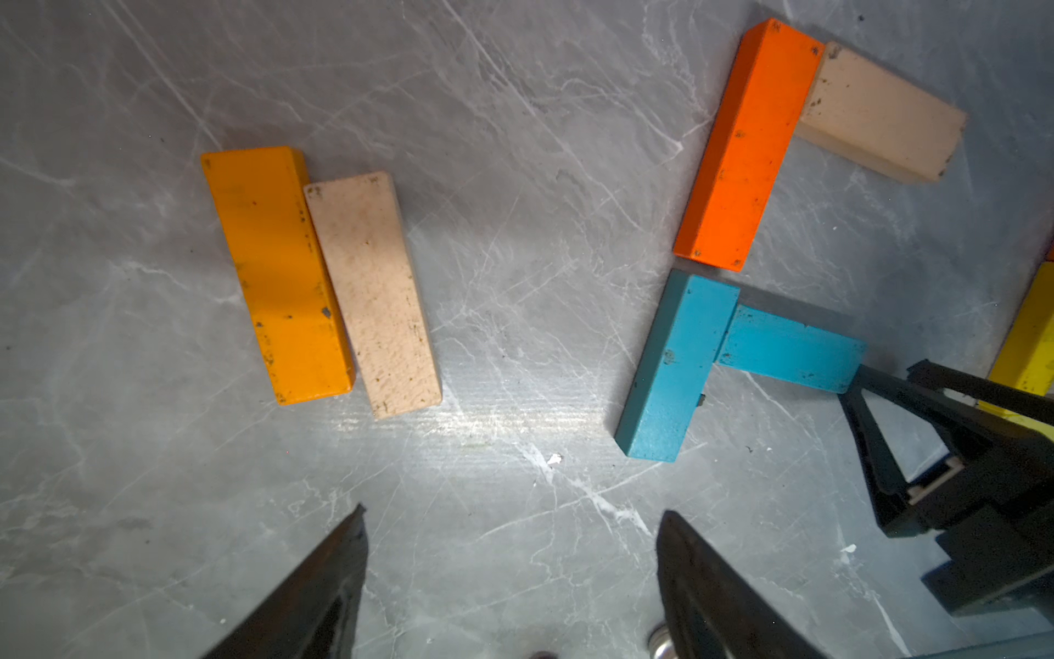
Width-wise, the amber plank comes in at 3.0 centimetres.
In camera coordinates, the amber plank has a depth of 13.3 centimetres.
